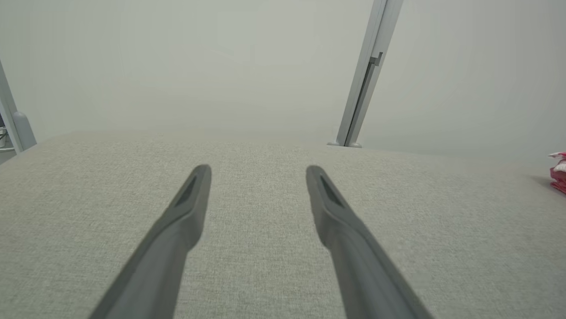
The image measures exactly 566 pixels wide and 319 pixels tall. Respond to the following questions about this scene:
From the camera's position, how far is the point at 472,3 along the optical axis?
59.5 cm

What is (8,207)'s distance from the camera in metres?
0.231

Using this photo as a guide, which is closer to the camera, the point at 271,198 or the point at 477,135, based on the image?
the point at 271,198

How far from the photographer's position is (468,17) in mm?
611

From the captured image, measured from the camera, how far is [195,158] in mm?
351

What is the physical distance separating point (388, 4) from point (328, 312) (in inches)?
26.11

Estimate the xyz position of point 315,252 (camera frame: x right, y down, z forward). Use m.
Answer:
(0.030, 0.086, 0.234)

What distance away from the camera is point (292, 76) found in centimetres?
65.9

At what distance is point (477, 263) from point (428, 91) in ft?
1.895

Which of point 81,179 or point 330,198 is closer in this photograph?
point 330,198

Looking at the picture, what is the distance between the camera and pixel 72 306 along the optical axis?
166 millimetres

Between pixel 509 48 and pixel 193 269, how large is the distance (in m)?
0.882

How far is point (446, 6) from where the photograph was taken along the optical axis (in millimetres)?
598

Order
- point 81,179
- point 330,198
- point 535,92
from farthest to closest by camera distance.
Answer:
point 535,92 → point 81,179 → point 330,198

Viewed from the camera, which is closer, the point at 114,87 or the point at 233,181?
the point at 233,181

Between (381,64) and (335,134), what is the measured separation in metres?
0.219

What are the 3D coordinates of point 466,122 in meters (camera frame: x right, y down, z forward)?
(0.538, -0.108, 0.755)

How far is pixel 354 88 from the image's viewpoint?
27.14 inches

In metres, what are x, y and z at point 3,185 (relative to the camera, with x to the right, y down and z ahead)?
(-0.333, 0.031, 0.262)

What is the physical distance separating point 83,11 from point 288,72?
0.521 metres

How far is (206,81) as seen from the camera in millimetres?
653

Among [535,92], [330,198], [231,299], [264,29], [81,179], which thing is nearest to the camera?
[330,198]

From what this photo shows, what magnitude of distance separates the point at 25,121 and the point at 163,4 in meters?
0.570
